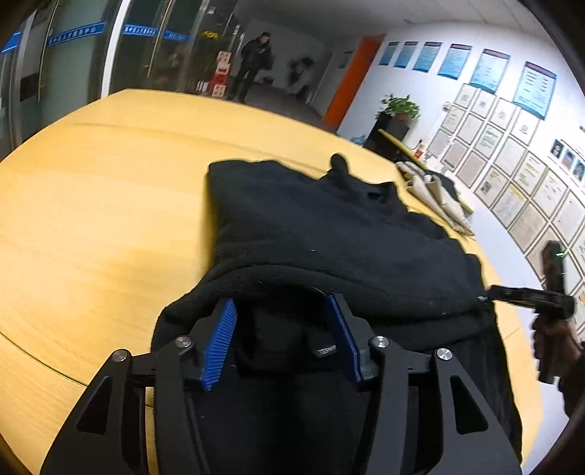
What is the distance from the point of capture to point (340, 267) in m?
0.160

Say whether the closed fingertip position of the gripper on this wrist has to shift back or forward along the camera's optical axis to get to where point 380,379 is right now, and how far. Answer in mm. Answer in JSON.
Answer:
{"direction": "back", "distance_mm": 74}

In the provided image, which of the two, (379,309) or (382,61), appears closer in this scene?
(379,309)

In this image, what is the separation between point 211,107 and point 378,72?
4323mm

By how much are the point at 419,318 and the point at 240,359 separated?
172mm

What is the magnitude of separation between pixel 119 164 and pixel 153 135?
0.119 metres

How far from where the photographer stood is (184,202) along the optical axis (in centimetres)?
22.9

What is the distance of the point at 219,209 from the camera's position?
0.684 ft

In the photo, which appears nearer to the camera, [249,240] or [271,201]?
[249,240]

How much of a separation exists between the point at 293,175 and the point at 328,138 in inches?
18.60

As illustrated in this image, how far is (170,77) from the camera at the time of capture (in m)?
2.502

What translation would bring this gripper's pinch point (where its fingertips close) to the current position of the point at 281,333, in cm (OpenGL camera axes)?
(-0.2, -2.3, -0.6)

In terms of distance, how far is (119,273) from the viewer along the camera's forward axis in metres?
0.144

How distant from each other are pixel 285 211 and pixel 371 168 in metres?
0.502

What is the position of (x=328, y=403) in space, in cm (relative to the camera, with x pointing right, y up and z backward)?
(2.9, -10.8, -12.0)

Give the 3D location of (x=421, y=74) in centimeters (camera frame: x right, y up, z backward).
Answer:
(194.2, 238.7, -206.2)

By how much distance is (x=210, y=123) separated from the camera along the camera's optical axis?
43.2 cm

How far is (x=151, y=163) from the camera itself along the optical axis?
0.257 m

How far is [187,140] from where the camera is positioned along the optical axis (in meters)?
0.336

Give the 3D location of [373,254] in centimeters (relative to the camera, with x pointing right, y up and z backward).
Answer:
(9.4, -1.2, -22.5)

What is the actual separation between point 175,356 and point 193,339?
1.2cm

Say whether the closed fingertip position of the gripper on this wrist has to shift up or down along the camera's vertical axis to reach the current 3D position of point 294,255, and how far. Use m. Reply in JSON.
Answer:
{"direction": "up", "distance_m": 0.026}

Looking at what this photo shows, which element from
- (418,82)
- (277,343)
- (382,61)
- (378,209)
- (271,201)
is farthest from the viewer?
(382,61)

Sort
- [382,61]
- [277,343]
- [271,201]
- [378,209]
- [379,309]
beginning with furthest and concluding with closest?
[382,61], [378,209], [271,201], [379,309], [277,343]

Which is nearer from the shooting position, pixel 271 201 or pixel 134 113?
pixel 271 201

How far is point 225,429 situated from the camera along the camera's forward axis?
0.311 ft

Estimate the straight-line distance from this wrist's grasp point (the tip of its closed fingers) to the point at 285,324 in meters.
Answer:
0.021
